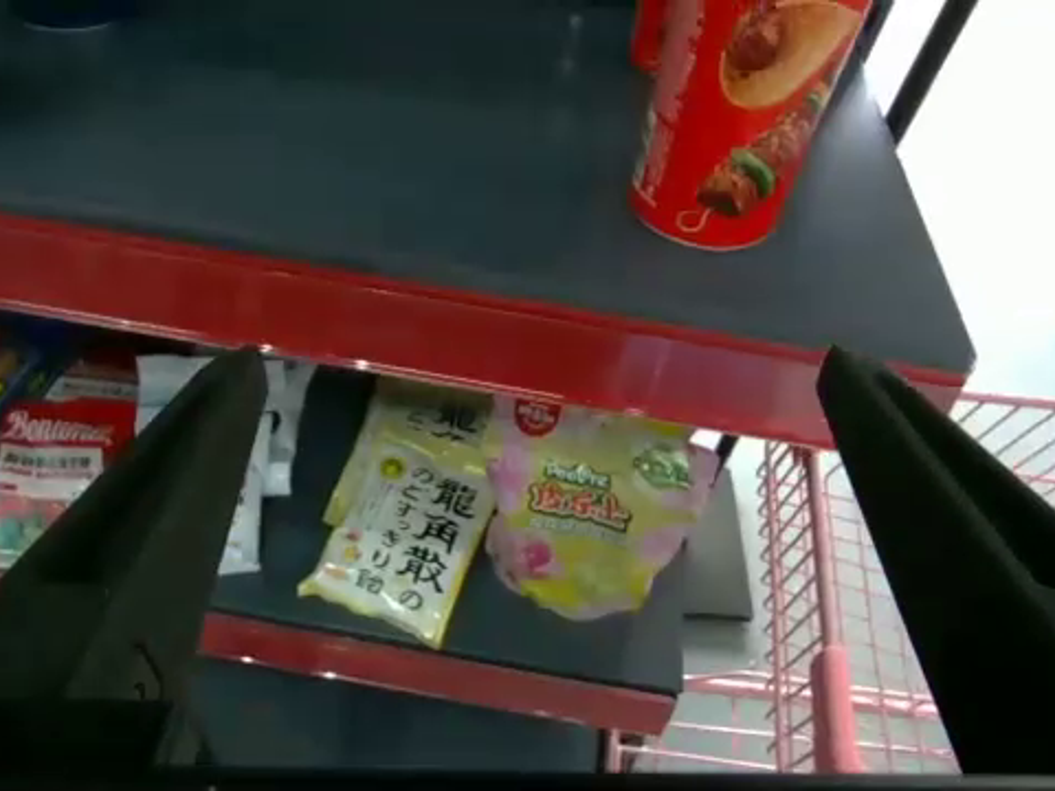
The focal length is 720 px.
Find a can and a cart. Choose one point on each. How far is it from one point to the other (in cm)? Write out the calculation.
Can: pixel (757, 53), depth ~ 24.3 cm
Cart: pixel (829, 712), depth ~ 39.1 cm
Gap in the image plane ~ 30.5 cm
Depth gap = 39.1 - 24.3 = 14.8 cm
Total distance = sqrt(gap in the image plane**2 + depth gap**2) = sqrt(30.5**2 + 14.8**2) = 33.9 cm
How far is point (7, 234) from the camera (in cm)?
29.4
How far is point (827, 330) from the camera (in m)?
0.276
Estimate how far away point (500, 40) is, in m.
0.434
